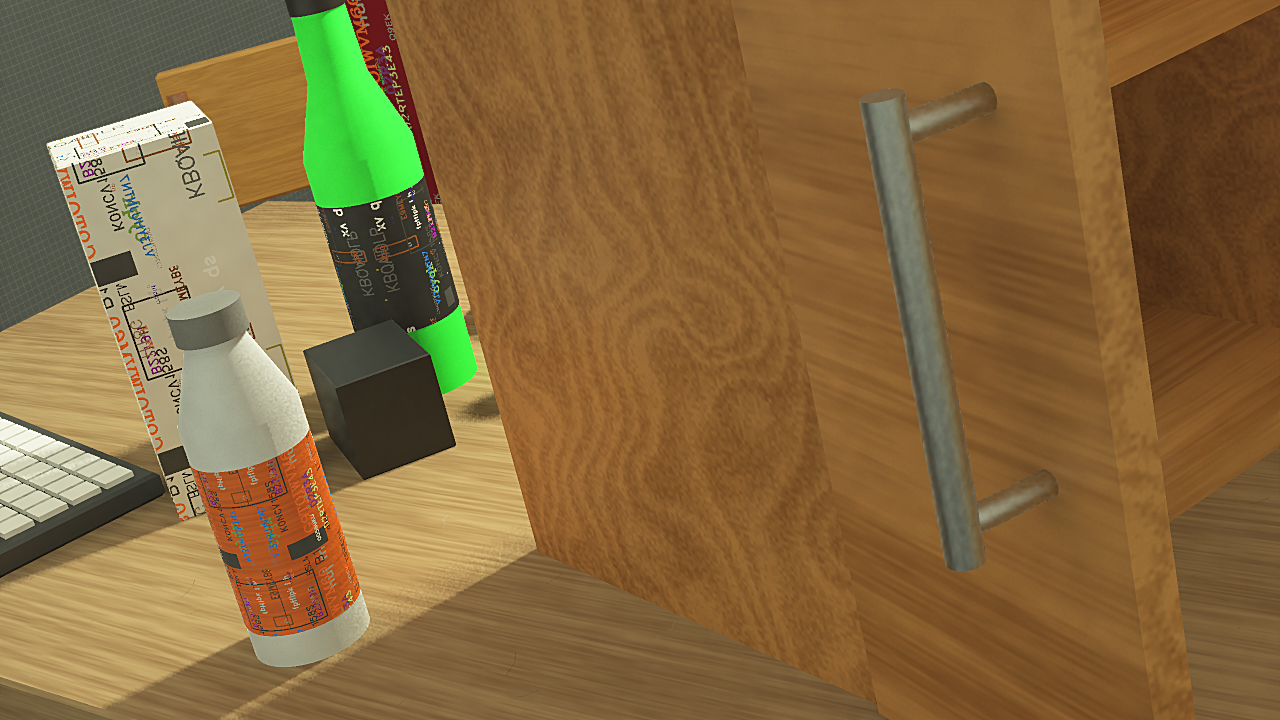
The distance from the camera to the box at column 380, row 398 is ninety-three centimetres.
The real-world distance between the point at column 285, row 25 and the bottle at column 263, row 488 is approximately four hundred twenty-six centimetres.
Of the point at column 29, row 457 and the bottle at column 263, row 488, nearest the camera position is the bottle at column 263, row 488.
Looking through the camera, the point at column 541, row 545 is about eighty-one centimetres away.
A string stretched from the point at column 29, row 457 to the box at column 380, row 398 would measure twenty-three centimetres.
